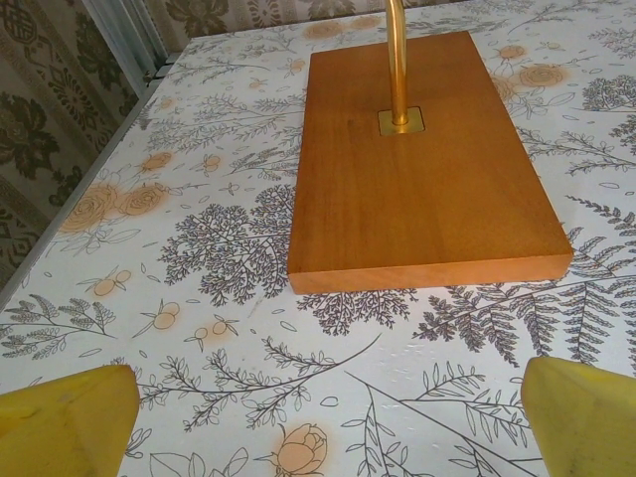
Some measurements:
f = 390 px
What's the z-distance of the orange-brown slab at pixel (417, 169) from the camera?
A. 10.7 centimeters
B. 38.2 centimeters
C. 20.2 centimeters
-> C
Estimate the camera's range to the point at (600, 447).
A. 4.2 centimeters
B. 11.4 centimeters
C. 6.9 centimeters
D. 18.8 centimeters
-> C
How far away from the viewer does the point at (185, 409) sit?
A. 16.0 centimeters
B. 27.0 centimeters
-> A
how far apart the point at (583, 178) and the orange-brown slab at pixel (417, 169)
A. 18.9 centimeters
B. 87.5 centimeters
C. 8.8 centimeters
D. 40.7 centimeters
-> C
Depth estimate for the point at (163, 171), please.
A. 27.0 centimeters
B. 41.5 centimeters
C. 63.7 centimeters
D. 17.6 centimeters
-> A
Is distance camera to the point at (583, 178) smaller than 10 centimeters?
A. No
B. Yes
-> A
